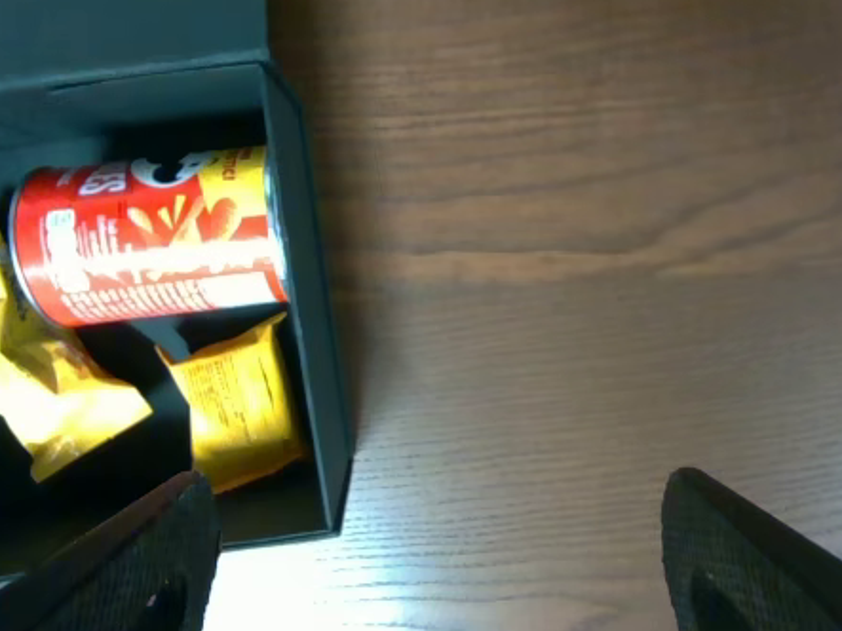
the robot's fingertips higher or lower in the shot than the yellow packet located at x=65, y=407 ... lower
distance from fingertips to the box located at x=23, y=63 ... 8.8 in
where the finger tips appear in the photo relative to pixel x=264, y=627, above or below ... above
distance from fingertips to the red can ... 7.2 in
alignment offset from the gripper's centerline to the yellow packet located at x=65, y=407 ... 6.3 in left, 3.4 in down
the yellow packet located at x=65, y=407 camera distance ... 10.5 in
